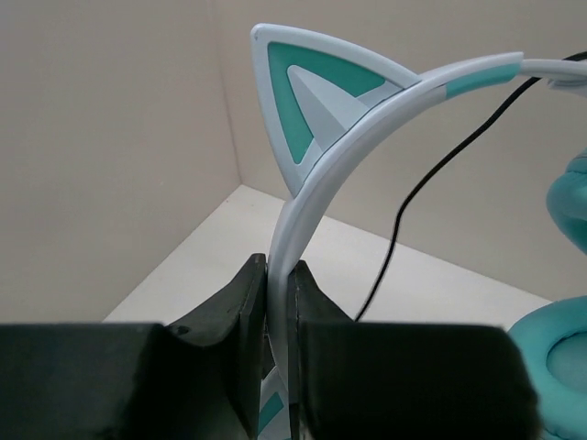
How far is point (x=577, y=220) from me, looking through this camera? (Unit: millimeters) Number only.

156

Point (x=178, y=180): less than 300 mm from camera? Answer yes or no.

no

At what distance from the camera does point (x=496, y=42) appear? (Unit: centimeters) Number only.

45.4

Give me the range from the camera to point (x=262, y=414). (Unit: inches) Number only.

6.0

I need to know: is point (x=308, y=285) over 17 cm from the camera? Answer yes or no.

no

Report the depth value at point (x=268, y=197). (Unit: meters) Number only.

0.894

